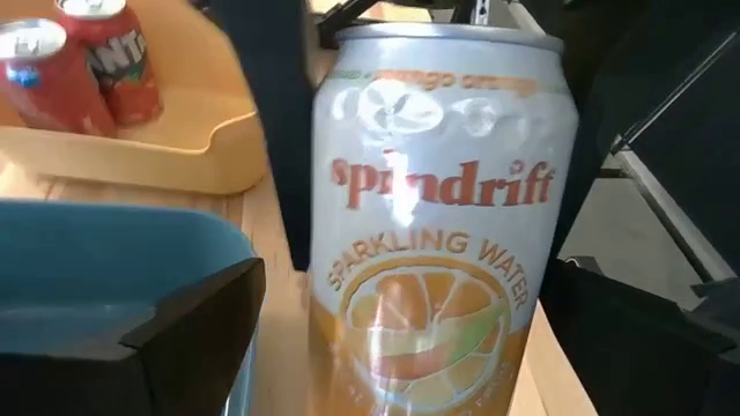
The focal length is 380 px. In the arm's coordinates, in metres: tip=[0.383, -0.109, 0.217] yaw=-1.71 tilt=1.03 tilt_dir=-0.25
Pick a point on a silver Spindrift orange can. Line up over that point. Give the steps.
Silver Spindrift orange can: pixel (434, 243)
Spot straight below the gripper: (407, 276)
Error right in the image ~ -0.005 m, ignoring height (the point only appears right of the landing spot because of the viewpoint)
Error up in the image ~ -0.013 m, ignoring height (the point only appears above the landing spot because of the viewpoint)
Image right, in the arm's axes = (cos(yaw), sin(yaw)) = (cos(-1.71), sin(-1.71)) = (-0.139, -0.990)
Image up, in the arm's axes = (-sin(yaw), cos(yaw)) = (0.990, -0.139)
Move = error right * image right + error up * image up = -0.005 * (-0.139, -0.990) + (-0.013) * (0.990, -0.139) = (-0.012, 0.007) m
Target = tip + move = (0.383, -0.109) + (-0.012, 0.007) = (0.371, -0.102) m
Distance to move = sqrt((-0.012)**2 + 0.007**2) = 0.014 m
Lined up to begin with (within 0.02 m)? 0.014 < 0.02, so yes
